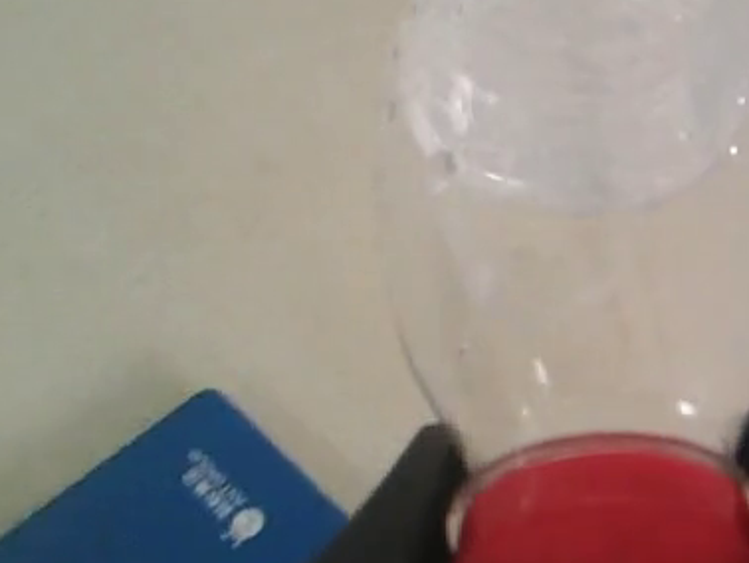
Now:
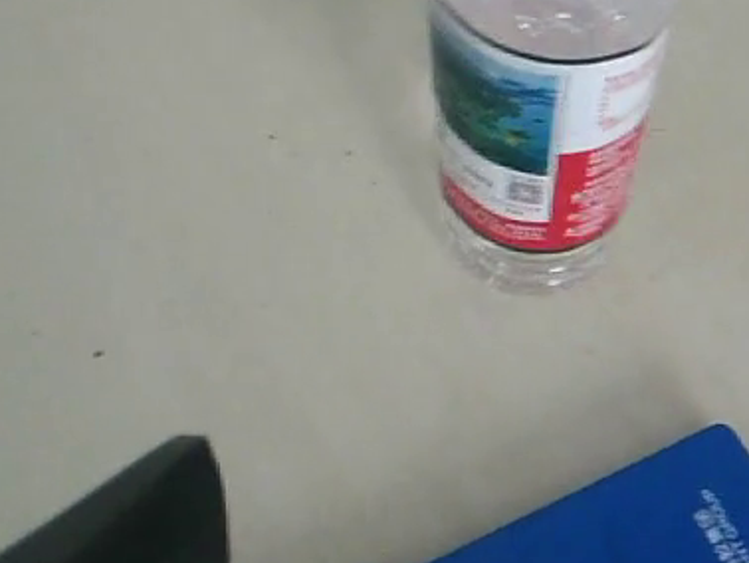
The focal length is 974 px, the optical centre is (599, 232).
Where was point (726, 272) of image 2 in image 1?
[211, 263]
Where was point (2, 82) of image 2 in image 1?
out of view
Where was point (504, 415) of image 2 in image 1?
out of view
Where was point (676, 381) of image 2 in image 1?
[168, 370]
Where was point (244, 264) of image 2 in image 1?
out of view
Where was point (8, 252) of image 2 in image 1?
out of view
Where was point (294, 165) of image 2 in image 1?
out of view
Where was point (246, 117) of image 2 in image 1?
out of view
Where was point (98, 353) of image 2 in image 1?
out of view
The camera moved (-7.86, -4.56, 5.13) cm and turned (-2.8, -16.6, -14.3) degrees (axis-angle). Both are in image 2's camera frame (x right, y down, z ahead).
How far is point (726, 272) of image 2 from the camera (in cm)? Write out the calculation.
Match in image 1: (211, 263)
Lens distortion: small
With the camera's turn undone = (211, 263) rotated by (2.8, 16.6, 14.3) degrees = (518, 158)
Disparity in x = 518 - 726 = -208 px
Pixels from centre = 518 - 599 = -81 px
Depth = (focal length * move right - pixels from centre * move ahead) / disparity = (974 * (-7.86) - (-81) * 5.13) / (-208) = (-7655.64 - (-415.53)) / (-208) = -7240.11 / (-208) = 34.8 cm
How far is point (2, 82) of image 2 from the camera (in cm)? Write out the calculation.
Match in image 1: out of view, so can't triangulate
Estimated depth: about 35.2 cm
